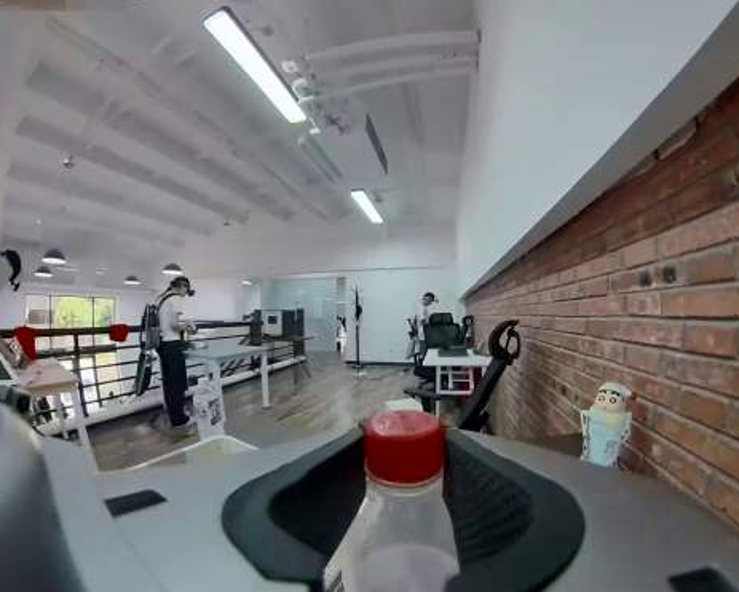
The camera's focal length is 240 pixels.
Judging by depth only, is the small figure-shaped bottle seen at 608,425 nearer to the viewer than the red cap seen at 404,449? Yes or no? no
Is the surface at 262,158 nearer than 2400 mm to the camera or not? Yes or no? no
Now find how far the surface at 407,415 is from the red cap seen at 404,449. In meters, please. approx. 0.016 m
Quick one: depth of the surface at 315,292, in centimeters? approx. 571.1 cm
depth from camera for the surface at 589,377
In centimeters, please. approx. 51.8 cm
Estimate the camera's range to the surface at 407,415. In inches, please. approx. 3.8 in
